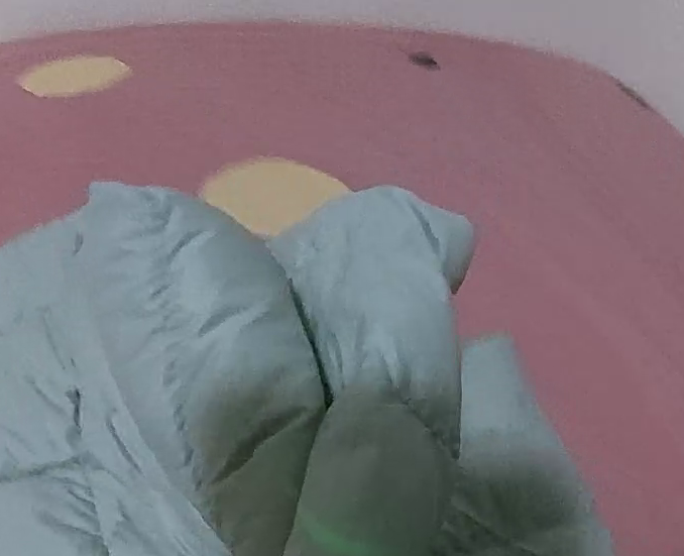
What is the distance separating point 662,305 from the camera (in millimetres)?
431

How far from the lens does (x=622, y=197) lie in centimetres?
55.6

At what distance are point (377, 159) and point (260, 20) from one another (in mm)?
356

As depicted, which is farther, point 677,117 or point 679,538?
point 677,117

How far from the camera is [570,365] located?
356mm

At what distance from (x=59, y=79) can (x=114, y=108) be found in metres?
0.10

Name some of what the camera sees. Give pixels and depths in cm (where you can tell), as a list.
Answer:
- pink dotted bed cover (656, 296): 43.9 cm
- pale blue quilted puffer jacket (20, 477)

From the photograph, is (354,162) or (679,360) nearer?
(679,360)

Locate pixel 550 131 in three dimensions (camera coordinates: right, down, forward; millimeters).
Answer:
(219, -163, 633)

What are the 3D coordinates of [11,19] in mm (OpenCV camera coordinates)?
(-376, -333, 633)

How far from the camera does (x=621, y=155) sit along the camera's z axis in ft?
2.09

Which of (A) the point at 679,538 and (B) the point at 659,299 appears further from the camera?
(B) the point at 659,299

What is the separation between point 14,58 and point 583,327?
24.28 inches

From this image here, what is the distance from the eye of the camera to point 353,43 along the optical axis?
2.343 feet

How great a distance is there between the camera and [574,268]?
0.44 m

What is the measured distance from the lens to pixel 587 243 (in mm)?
470

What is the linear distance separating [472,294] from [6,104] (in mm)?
441

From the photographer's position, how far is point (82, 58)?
23.55 inches
